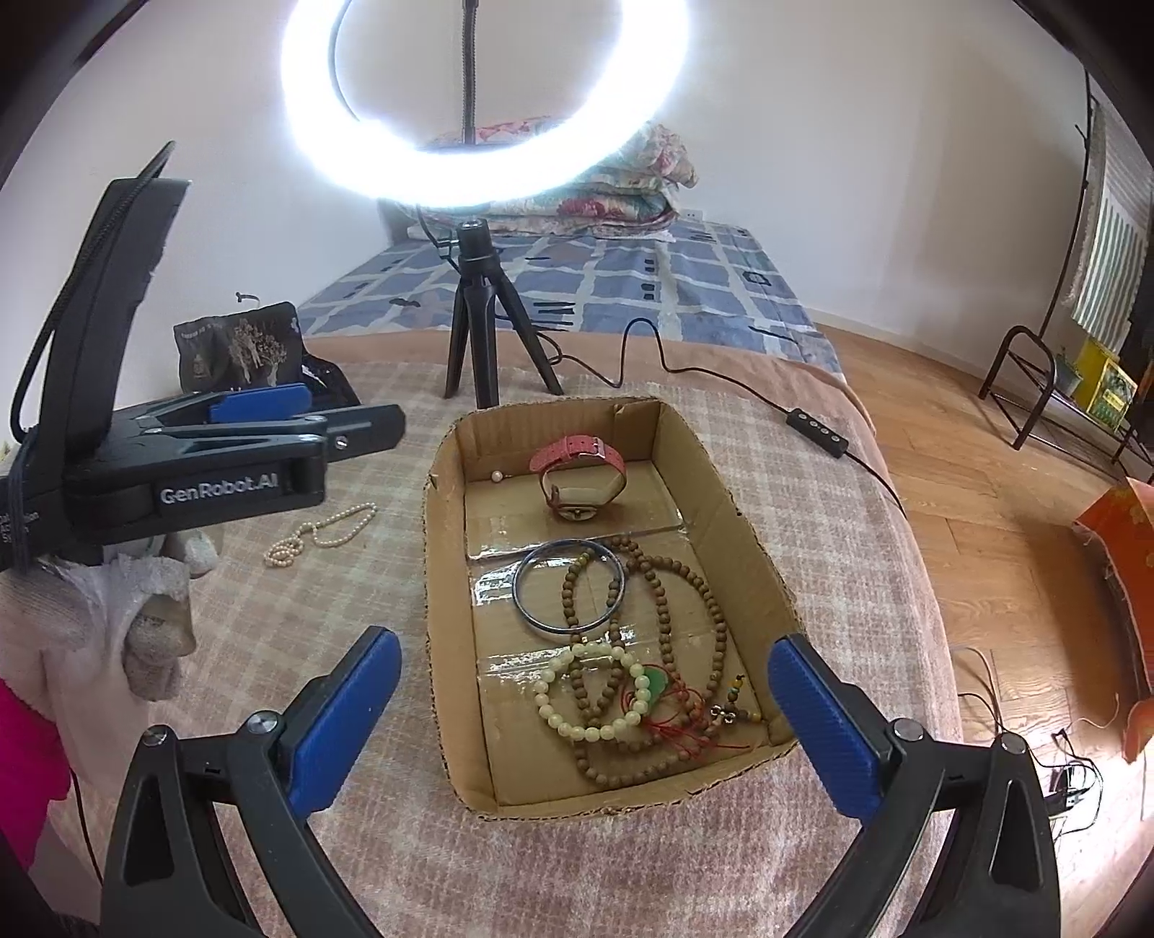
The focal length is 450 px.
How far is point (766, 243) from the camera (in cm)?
129.0
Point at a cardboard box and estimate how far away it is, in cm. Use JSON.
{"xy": [506, 763], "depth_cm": 20.4}
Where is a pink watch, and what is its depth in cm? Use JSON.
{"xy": [575, 503], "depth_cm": 31.4}
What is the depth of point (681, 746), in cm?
20.4
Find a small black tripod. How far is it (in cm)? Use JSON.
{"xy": [487, 284], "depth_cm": 31.2}
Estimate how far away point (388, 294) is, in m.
0.710
